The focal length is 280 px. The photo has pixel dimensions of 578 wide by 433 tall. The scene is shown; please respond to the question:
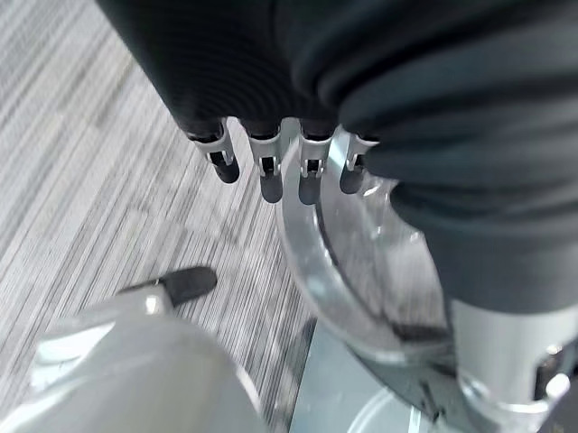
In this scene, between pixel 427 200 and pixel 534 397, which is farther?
pixel 534 397

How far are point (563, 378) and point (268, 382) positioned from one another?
0.606 meters

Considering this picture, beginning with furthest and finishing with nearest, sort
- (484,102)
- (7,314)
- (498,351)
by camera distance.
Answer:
(7,314) → (498,351) → (484,102)

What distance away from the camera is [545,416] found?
0.101 meters

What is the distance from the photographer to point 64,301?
48.2 centimetres

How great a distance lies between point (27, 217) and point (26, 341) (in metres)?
0.204

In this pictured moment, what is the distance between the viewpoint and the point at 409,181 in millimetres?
68

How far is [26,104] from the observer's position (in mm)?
497

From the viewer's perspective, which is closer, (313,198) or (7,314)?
(313,198)

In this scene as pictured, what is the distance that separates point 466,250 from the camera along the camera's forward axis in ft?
0.220

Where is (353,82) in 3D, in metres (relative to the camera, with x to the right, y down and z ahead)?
(0.013, -0.033, 0.062)

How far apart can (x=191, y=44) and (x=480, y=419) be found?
0.154m

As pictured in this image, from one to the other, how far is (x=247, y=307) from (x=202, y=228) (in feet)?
0.639

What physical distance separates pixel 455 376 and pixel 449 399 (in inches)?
1.11

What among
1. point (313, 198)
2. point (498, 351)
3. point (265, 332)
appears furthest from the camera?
point (265, 332)

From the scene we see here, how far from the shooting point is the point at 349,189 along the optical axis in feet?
0.566

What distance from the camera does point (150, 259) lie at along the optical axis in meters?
0.544

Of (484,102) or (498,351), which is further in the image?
(498,351)

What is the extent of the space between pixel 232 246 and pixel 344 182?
48.4 cm

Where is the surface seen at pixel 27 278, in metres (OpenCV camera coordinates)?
(-0.444, 0.076, 0.467)

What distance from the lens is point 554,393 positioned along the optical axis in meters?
0.091

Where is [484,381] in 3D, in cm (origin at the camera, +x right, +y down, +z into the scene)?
(6.3, 5.0, 9.4)

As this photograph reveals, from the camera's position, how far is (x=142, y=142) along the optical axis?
569 mm
